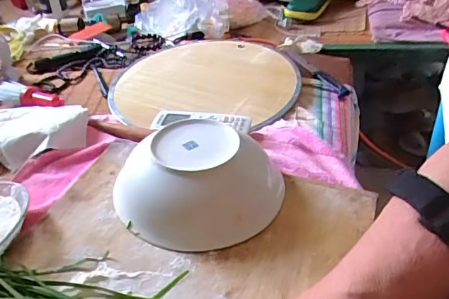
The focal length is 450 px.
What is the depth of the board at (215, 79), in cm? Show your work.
Endpoints: (109, 88), (301, 90)
Actual size ≈ 35.9 cm
Size in the image = √((301 - 109)² + (90 - 88)²) = 192 px
Distance from the camera = focal length · actual size / size in the image = 450 · 35.9 / 192 = 84.1 cm
